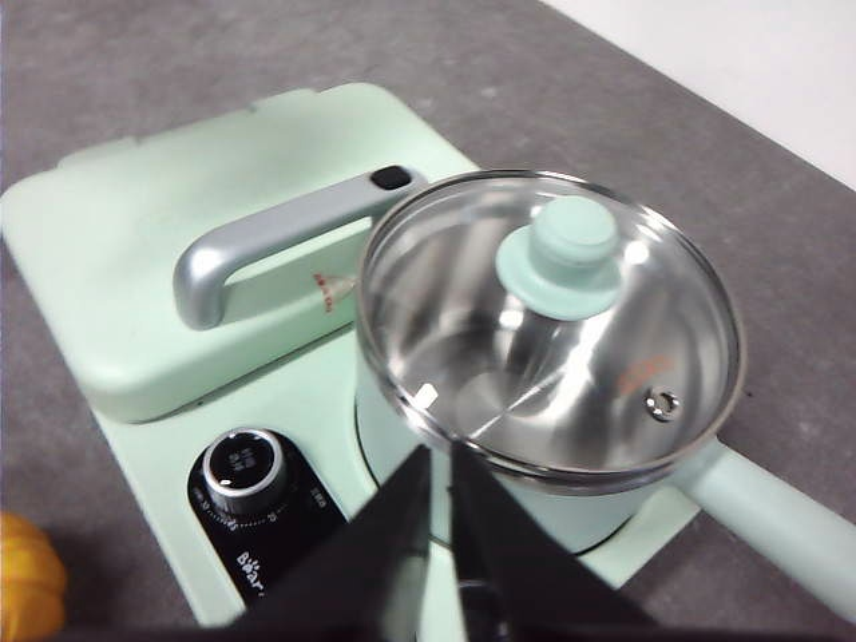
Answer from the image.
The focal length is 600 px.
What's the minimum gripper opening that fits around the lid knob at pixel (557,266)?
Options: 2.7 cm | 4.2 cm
4.2 cm
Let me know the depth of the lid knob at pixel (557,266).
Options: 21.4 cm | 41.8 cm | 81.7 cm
21.4 cm
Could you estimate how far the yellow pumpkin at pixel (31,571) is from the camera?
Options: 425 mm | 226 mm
226 mm
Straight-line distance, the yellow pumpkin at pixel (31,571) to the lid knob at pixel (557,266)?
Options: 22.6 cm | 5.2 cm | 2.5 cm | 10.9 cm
22.6 cm
